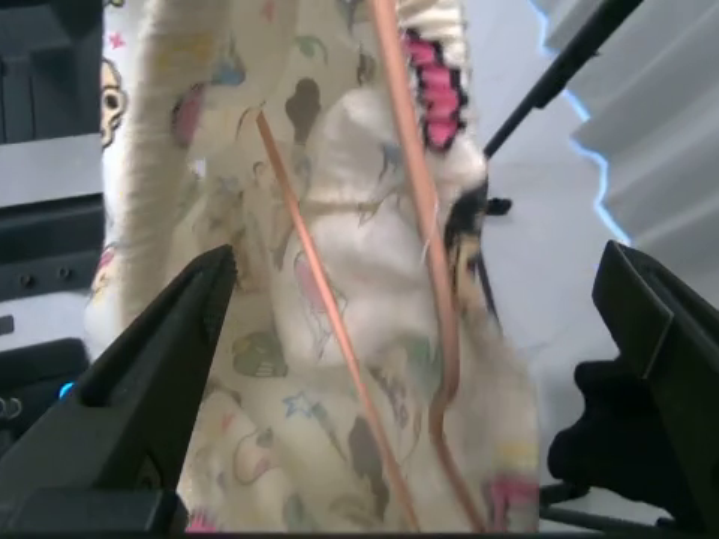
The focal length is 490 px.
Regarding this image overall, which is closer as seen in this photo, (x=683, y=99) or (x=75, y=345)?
(x=75, y=345)

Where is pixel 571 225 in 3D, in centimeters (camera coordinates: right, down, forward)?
(59.8, -12.5, 134.1)

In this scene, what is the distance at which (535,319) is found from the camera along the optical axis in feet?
4.06

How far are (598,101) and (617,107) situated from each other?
109 millimetres

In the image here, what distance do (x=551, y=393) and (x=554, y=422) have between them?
7.1 cm

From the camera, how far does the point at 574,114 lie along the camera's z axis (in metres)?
1.46

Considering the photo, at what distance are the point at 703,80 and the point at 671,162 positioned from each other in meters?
0.20

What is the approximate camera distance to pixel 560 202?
136.0 centimetres

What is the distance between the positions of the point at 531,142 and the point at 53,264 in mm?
1327

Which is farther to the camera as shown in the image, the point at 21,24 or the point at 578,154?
the point at 578,154

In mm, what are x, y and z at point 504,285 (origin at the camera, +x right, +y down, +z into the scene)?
(379, 40, 1256)

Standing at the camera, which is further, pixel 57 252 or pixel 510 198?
pixel 510 198

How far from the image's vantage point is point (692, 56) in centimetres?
110.2

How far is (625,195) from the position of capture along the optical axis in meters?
1.31

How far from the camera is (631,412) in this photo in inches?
26.82

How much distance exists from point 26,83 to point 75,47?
0.05 metres

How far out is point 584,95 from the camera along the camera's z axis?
1427mm

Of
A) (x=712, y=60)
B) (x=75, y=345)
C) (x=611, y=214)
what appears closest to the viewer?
(x=75, y=345)

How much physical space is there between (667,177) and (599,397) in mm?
725

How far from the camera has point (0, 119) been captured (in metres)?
0.37

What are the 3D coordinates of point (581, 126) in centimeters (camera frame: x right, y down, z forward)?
(65.6, -42.2, 139.6)

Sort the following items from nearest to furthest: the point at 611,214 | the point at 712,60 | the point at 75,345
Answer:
the point at 75,345 < the point at 712,60 < the point at 611,214

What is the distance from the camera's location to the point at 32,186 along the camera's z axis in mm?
354
